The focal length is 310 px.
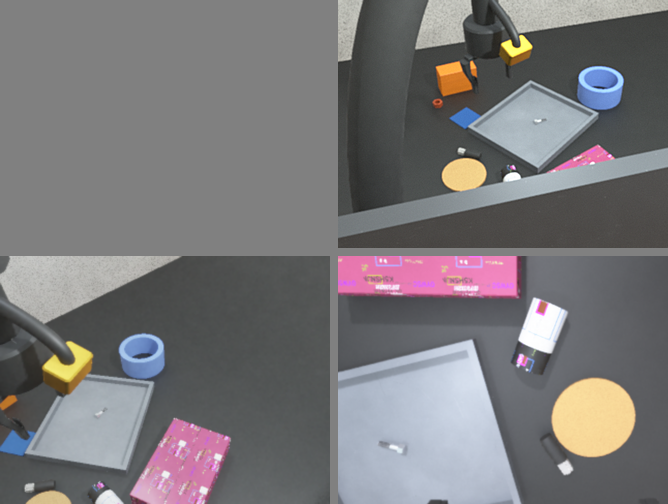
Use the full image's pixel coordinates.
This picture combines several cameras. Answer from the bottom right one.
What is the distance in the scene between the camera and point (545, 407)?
0.318 metres

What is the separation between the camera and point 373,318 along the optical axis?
32.4cm

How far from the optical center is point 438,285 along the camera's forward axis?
0.269 meters

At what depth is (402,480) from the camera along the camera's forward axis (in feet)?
1.164

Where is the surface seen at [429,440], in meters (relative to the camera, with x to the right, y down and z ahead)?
(-0.078, 0.067, 0.340)

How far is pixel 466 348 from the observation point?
301 millimetres

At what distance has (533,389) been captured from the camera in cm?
31.6

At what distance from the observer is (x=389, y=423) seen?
1.122ft

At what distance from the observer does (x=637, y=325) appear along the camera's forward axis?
0.949 ft

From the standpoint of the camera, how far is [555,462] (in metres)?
0.314
